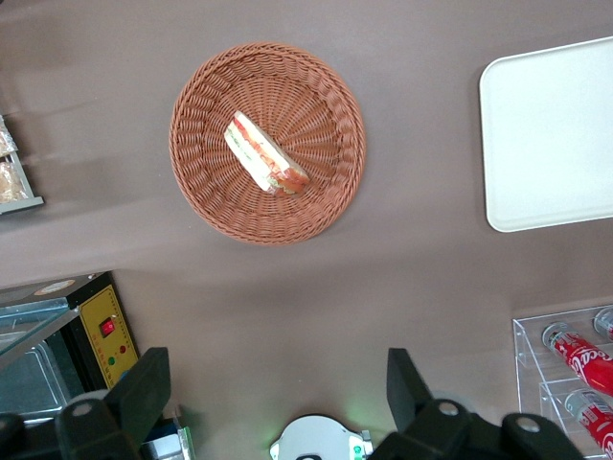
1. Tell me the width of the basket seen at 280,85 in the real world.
That'd be about 28.9 cm.
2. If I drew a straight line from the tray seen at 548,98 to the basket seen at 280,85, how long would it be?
They're about 40.4 cm apart.
